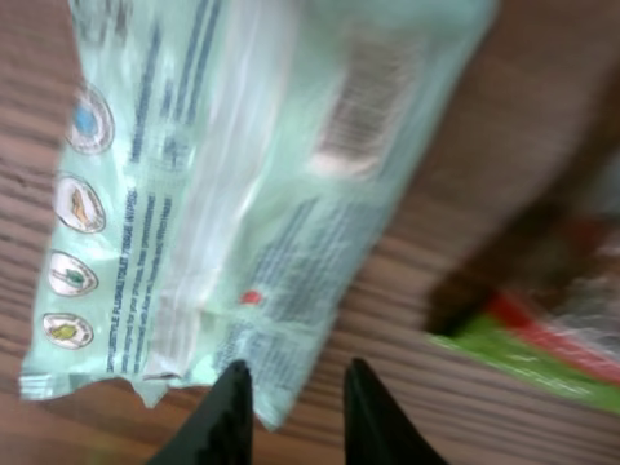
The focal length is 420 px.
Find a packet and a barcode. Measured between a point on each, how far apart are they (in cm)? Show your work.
Packet: pixel (261, 107), depth ≈ 10.0 cm
Barcode: pixel (349, 154), depth ≈ 10.6 cm
Gap in the image plane ≈ 2.4 cm
Depth gap = 10.6 - 10.0 = 0.6 cm
Straight-line distance = sqrt(gap in the image plane^2 + depth gap^2) = sqrt(2.4^2 + 0.6^2) = 2.5 cm
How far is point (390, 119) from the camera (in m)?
0.102
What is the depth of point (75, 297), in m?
0.126
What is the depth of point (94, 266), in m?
0.120
